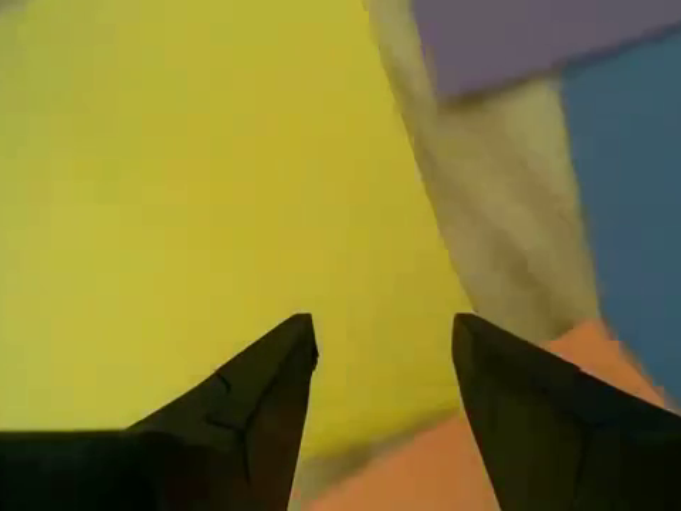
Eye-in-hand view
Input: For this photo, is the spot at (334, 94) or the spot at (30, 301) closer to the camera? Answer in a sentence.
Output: The nearer one is the spot at (334, 94).
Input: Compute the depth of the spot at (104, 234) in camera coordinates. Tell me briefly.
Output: Approximately 21.5 cm.
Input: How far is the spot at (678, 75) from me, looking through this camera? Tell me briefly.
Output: 14.3 cm, roughly.
